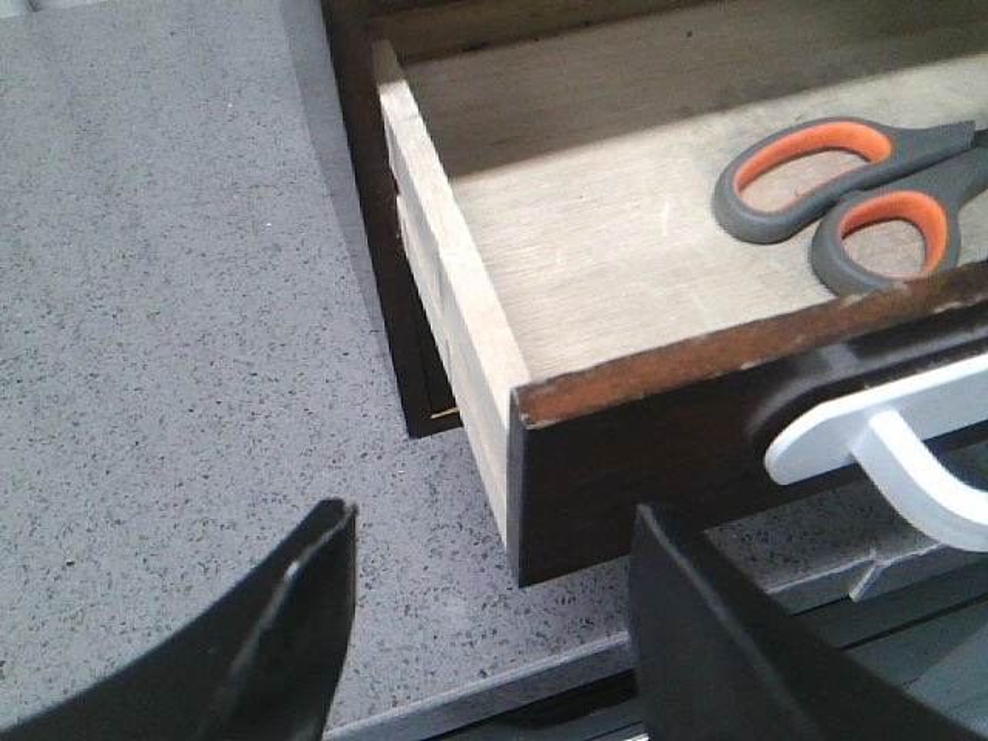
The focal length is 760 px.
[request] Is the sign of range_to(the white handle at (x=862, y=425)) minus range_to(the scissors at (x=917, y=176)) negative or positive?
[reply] negative
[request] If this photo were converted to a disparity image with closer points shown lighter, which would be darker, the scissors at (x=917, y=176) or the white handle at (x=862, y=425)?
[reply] the scissors
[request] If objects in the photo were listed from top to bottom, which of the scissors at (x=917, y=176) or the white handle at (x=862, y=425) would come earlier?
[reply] the scissors
